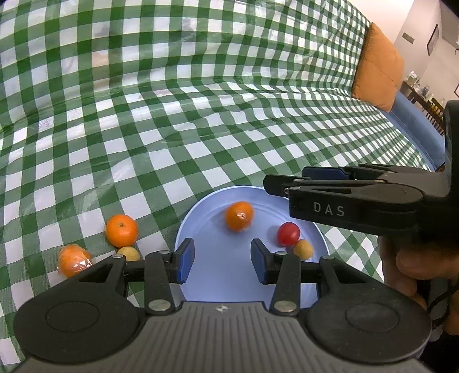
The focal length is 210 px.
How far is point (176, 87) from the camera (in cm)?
41.6
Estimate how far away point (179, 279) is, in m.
0.094
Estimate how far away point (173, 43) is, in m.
0.348
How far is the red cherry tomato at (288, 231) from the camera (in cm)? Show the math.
Physical size ≈ 3.1 cm
Edges: (288, 222), (288, 246)
Size in pixels = 246 - 222 = 24 px
Depth = focal length * physical size / size in pixels = 210 * 3.1 / 24 = 27.1 cm
